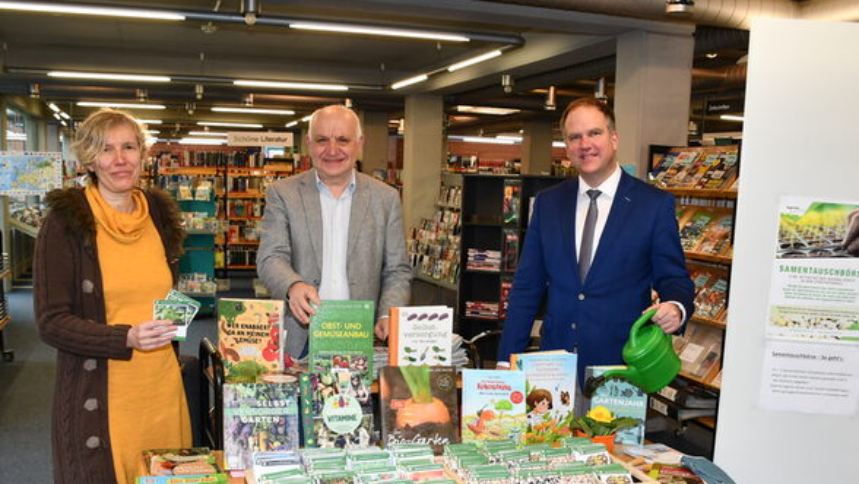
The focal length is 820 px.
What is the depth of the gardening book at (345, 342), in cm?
238.1
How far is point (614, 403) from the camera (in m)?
2.725
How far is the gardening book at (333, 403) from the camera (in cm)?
234.8
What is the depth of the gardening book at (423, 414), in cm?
238.7
